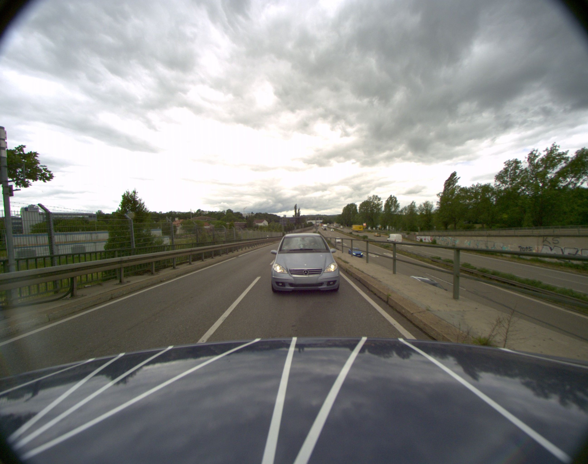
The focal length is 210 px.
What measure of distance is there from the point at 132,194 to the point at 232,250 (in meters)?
7.57

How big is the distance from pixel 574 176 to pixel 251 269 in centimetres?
5973

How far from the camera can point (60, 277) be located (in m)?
4.52

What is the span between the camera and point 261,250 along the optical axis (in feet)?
73.2

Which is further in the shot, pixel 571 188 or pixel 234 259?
pixel 571 188

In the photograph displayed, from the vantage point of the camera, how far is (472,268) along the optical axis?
23.5 meters

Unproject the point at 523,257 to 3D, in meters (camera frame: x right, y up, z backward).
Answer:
(34.75, -3.60, -31.40)

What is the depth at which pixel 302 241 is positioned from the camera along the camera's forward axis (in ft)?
21.3

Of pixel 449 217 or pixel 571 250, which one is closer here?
pixel 571 250

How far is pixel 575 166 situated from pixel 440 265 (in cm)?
3745

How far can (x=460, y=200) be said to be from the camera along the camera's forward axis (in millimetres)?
50790

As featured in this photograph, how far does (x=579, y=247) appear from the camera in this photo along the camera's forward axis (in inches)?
994

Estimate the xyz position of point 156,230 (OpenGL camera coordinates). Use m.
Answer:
(-6.14, 0.16, -9.14)

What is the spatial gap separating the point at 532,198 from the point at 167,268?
59.8 meters

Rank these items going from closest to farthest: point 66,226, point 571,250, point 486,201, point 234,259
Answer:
point 66,226 → point 234,259 → point 571,250 → point 486,201

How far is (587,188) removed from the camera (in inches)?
1265

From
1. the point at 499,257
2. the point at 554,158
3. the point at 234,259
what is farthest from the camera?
the point at 554,158

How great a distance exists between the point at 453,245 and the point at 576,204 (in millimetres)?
17918

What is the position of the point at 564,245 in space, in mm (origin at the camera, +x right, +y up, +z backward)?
(34802, -1485, -26686)

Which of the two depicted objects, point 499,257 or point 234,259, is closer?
point 234,259

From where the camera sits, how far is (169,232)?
9.97 meters

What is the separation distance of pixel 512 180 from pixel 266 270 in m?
61.8

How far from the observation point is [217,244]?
15132 millimetres
